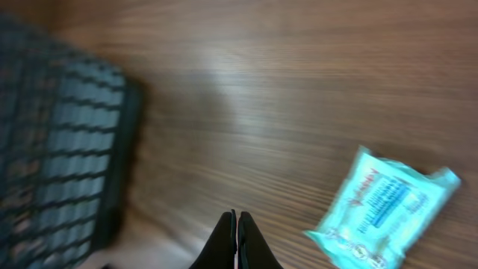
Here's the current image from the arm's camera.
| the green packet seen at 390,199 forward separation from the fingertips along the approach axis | 9.5 cm |
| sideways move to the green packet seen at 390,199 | right 13.3 cm |
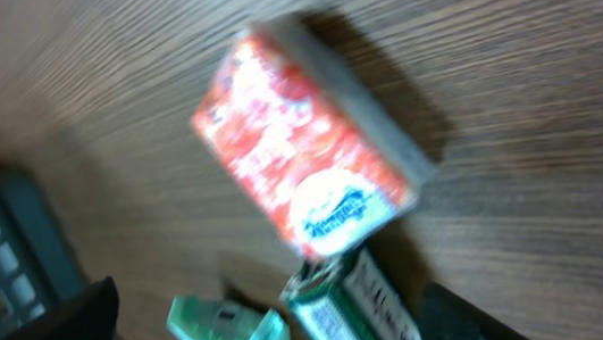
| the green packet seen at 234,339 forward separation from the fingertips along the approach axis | 6.3 cm |
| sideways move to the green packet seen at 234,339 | left 1.8 cm |
